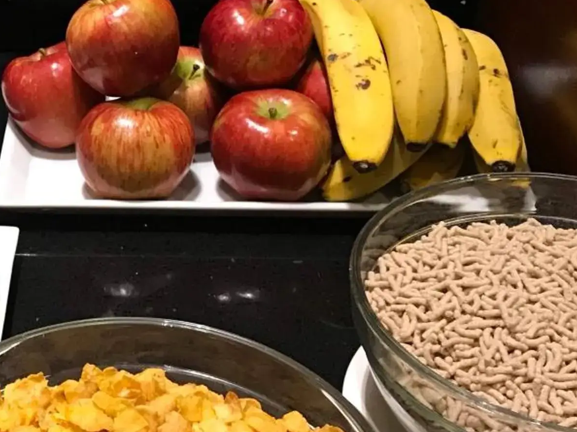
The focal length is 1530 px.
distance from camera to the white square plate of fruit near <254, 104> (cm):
93.5
